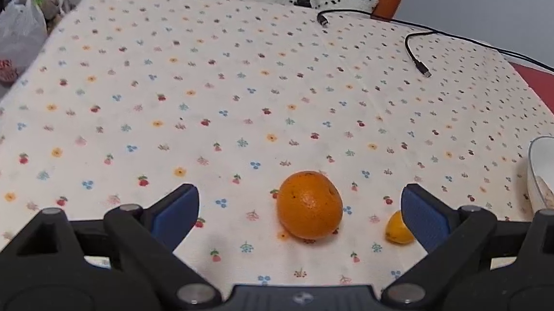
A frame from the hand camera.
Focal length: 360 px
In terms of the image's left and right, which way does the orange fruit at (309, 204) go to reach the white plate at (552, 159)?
right
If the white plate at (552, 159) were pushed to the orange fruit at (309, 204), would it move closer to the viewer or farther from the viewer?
closer
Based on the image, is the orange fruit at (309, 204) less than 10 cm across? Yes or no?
Yes
